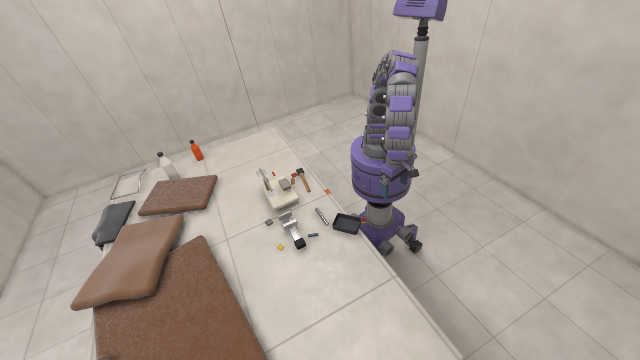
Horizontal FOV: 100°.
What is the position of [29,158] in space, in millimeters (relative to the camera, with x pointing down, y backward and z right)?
(-227, -2822, -3061)

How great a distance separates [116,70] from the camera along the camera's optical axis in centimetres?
274.1

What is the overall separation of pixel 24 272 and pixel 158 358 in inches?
95.23

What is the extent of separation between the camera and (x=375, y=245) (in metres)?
1.747

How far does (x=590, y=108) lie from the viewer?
168.3cm

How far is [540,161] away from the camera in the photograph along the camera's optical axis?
2078mm

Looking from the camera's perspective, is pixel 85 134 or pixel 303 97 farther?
pixel 303 97

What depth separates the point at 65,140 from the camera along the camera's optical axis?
2.876m

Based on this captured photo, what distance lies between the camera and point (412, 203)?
2401 mm

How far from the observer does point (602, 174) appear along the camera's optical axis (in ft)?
5.765

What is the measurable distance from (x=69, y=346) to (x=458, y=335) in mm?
2544

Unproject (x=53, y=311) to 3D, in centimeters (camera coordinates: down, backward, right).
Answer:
(99.4, -202.5, -201.5)

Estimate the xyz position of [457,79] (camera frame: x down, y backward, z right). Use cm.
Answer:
(-92.2, -245.8, 126.2)

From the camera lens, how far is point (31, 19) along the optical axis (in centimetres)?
229.2

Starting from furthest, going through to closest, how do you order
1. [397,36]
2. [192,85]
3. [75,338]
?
[192,85], [397,36], [75,338]

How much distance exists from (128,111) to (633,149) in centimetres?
426.7

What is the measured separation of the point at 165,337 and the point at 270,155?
47.79 inches

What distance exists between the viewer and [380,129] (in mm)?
1281

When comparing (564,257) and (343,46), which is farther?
(343,46)

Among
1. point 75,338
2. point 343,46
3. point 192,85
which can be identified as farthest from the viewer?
point 343,46

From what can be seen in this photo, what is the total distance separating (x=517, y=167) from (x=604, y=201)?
1.900 feet

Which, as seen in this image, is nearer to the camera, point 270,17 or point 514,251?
point 514,251

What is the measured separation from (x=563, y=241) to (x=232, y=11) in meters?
3.685
